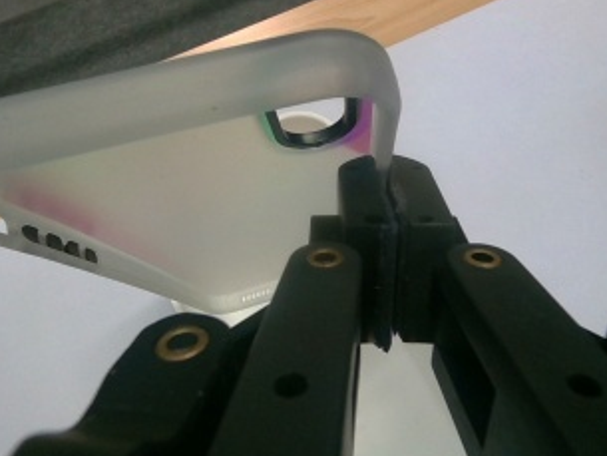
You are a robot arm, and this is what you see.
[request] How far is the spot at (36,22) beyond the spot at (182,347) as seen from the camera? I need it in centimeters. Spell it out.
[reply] one hundred thirty-two centimetres
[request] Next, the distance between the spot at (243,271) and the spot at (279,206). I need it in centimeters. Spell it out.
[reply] five centimetres
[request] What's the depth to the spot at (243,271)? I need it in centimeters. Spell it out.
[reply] nineteen centimetres
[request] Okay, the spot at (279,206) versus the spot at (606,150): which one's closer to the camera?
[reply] the spot at (279,206)
